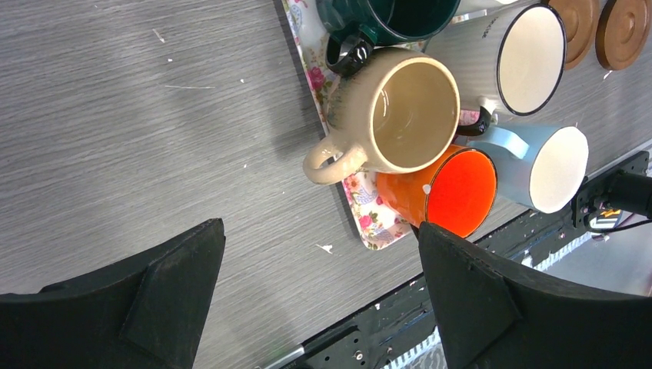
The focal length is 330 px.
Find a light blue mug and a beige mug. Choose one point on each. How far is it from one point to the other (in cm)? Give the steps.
Light blue mug: at (537, 154), depth ≈ 28.7 cm
Beige mug: at (392, 108), depth ≈ 30.9 cm
Difference across the image ≈ 13.1 cm
Depth difference = 30.9 − 28.7 = 2.2 cm
Straight-line distance = √(difference across the image² + depth difference²) = √(13.1² + 2.2²) = 13.3 cm
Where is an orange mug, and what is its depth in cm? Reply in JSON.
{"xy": [442, 195], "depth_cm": 28.7}
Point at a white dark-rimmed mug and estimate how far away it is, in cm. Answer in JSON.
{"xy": [501, 50], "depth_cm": 25.5}
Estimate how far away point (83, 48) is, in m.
0.229
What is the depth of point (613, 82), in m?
0.500
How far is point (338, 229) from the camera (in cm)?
35.9
